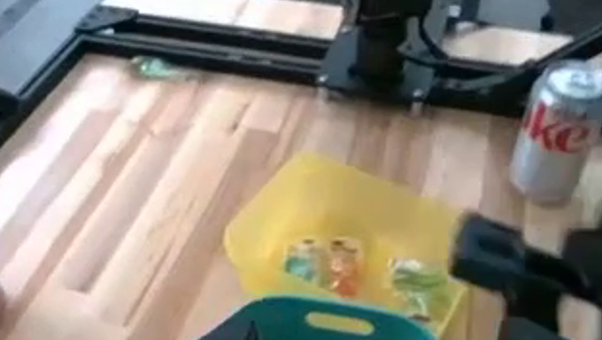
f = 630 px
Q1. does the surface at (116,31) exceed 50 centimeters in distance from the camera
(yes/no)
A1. yes

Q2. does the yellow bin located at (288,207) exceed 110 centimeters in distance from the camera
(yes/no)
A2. no

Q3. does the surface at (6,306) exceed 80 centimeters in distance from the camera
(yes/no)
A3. no

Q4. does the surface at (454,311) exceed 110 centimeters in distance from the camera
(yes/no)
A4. no

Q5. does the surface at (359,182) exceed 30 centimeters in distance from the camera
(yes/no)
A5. yes

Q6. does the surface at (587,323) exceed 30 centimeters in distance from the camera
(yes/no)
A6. yes

